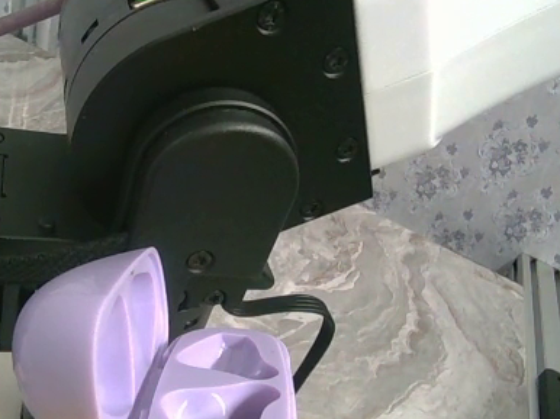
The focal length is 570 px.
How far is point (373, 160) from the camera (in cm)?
12.5
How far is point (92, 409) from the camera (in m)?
0.06
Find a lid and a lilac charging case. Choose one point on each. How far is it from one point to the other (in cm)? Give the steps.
Lid: pixel (93, 328), depth ≈ 6.4 cm
Lilac charging case: pixel (206, 400), depth ≈ 7.1 cm
Offset in the image plane ≈ 1.6 cm
Depth offset = 7.1 − 6.4 = 0.7 cm
Distance = √(offset in the image plane² + depth offset²) = √(1.6² + 0.7²) = 1.7 cm
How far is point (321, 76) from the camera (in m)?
0.11
